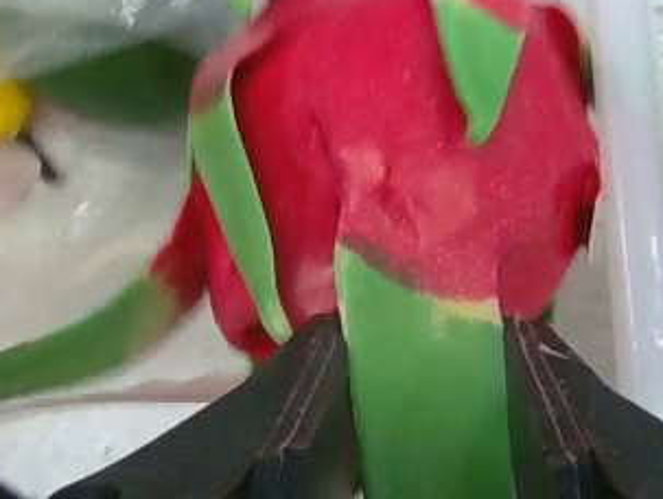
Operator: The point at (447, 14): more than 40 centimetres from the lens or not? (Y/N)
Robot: N.
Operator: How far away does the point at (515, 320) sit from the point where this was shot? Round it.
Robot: 13 centimetres.
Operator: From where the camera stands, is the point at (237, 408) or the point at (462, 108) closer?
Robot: The point at (237, 408).
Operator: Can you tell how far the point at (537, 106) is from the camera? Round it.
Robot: 15 centimetres.
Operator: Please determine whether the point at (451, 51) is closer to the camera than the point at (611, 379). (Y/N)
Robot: Y.
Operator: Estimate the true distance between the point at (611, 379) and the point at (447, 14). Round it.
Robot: 18 centimetres.
